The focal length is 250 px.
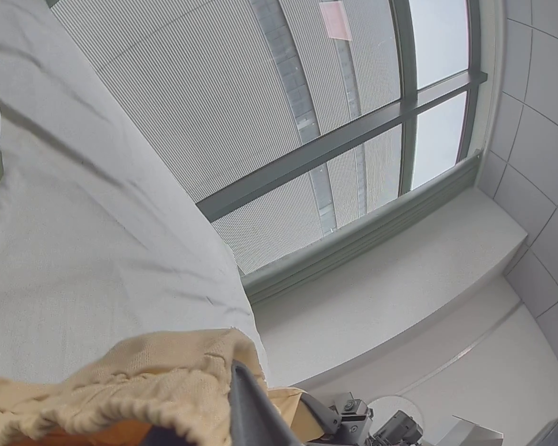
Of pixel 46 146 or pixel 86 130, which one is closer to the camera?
pixel 46 146

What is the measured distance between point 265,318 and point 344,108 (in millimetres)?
1738

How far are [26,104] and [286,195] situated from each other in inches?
57.73

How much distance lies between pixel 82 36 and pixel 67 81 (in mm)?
479

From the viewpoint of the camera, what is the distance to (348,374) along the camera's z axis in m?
2.226

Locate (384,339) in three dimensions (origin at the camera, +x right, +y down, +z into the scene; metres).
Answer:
(0.880, 0.896, 1.848)

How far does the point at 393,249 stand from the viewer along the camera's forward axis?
2.214 m

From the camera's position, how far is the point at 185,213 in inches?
40.21

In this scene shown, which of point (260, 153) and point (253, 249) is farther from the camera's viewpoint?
point (253, 249)

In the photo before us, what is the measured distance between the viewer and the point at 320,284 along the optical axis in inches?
85.90

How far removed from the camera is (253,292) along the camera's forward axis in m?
2.014

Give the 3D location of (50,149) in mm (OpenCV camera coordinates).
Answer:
(-395, -141, 307)

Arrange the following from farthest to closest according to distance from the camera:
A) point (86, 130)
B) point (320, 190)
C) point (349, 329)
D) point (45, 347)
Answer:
1. point (349, 329)
2. point (320, 190)
3. point (86, 130)
4. point (45, 347)

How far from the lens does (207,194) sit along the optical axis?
150.5 cm

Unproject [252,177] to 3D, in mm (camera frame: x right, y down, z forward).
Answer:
(-158, -290, 1545)

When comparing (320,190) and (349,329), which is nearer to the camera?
(320,190)

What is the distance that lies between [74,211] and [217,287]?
69.9 cm

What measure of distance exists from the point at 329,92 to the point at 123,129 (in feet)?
3.835

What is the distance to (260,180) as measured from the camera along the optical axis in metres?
1.518

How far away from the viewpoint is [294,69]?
122.3 cm

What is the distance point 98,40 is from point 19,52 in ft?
1.973

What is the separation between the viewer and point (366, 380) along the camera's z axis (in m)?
2.178

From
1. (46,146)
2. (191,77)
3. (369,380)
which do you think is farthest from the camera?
(369,380)
